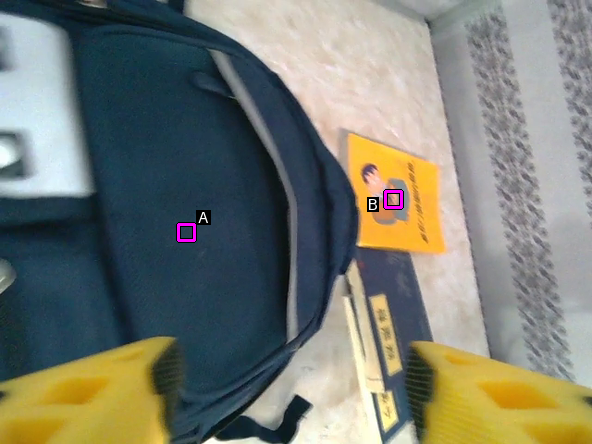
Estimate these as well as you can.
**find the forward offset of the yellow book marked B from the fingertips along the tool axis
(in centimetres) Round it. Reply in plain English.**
In the gripper's forward direction, the gap from the tips to the yellow book marked B measures 40 cm.

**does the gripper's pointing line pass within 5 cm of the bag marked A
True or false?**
false

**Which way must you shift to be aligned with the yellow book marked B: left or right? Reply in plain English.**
With the gripper as reference, the yellow book marked B sits to the right.

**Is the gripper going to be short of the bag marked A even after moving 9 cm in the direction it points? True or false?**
true

